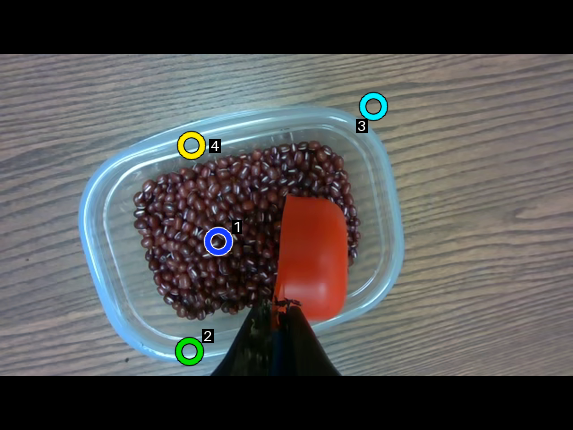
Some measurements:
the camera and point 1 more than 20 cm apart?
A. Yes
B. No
B
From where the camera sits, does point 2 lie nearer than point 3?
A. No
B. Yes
B
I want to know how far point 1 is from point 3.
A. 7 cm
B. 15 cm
B
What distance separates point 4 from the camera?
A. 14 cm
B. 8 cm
A
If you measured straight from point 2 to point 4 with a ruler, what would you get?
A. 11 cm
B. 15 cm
A
